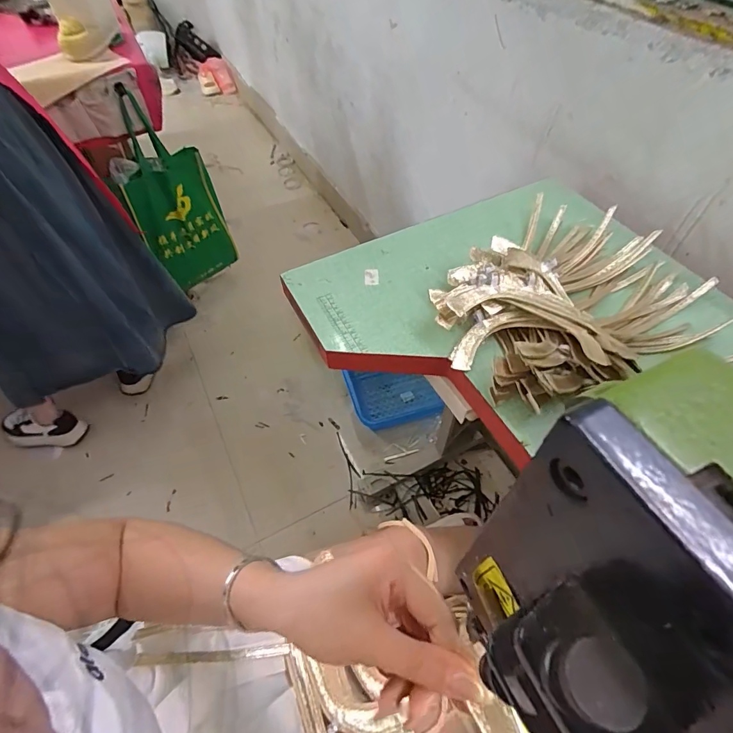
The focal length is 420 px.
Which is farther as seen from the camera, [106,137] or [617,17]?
[106,137]

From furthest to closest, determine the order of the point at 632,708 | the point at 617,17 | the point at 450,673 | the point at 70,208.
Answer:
the point at 70,208 → the point at 617,17 → the point at 450,673 → the point at 632,708

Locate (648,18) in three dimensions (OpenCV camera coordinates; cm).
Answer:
(39.7, -49.0, 59.5)

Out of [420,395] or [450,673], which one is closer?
[450,673]

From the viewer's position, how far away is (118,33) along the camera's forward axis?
3.779 ft

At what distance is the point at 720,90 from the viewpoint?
54.0 cm

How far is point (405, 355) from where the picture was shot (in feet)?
1.74

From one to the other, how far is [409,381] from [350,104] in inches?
39.60

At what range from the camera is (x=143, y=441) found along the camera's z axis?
4.326 feet

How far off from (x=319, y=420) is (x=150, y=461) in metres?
0.53

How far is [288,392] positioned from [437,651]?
1178mm

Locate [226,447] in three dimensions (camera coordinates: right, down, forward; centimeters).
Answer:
(-43.3, 25.0, 130.7)

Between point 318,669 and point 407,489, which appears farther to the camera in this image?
point 407,489

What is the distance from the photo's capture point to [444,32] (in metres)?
0.97

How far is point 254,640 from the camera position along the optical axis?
482 mm

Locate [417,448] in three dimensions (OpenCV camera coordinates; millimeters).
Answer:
(150, 240, 1244)

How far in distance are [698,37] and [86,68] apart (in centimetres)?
127.1

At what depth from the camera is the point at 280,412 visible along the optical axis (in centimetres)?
133.1

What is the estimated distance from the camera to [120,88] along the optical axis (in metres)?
1.04

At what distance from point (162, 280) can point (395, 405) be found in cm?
74.2

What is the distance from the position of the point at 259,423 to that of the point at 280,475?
18.1 centimetres

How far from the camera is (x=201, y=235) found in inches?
54.96

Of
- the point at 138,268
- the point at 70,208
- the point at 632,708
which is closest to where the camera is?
the point at 632,708
